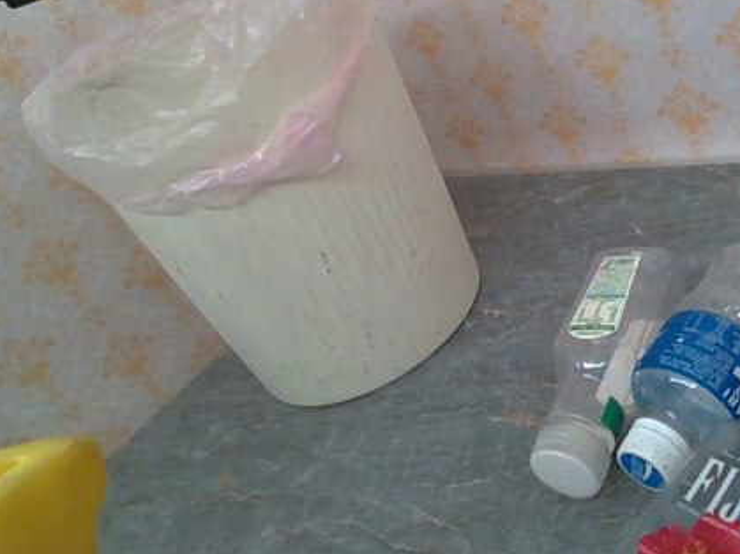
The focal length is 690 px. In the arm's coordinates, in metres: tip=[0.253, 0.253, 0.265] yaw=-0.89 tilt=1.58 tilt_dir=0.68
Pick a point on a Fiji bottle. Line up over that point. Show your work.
Fiji bottle: at (709, 547)
Where the gripper would land: below the picture
Error right in the picture: about 0.024 m
Error up in the picture: about 0.121 m
Picture right, in the arm's axes = (cos(yaw), sin(yaw)) = (cos(-0.89), sin(-0.89)) = (0.629, -0.777)
Picture up, in the arm's axes = (-sin(yaw), cos(yaw)) = (0.777, 0.629)
Move = error right * picture right + error up * picture up = 0.024 * (0.629, -0.777) + 0.121 * (0.777, 0.629) = (0.109, 0.057) m
New position = tip + move = (0.253, 0.253) + (0.109, 0.057) = (0.362, 0.310) m
Length of the move = sqrt(0.109^2 + 0.057^2) = 0.123 m
Lined up before moving (within 0.02 m)? 0.123 >= 0.02, so no
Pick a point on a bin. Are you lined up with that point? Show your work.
Bin: at (324, 272)
Where the gripper would land: below the picture
Error right in the picture: about -0.153 m
Error up in the picture: about 0.348 m
Picture right, in the arm's axes = (cos(yaw), sin(yaw)) = (cos(-0.89), sin(-0.89)) = (0.629, -0.777)
Picture up, in the arm's axes = (-sin(yaw), cos(yaw)) = (0.777, 0.629)
Move = error right * picture right + error up * picture up = -0.153 * (0.629, -0.777) + 0.348 * (0.777, 0.629) = (0.174, 0.338) m
New position = tip + move = (0.253, 0.253) + (0.174, 0.338) = (0.427, 0.591) m
Length of the move = sqrt(0.174^2 + 0.338^2) = 0.380 m
Lined up (within 0.02 m)? 0.380 >= 0.02, so no
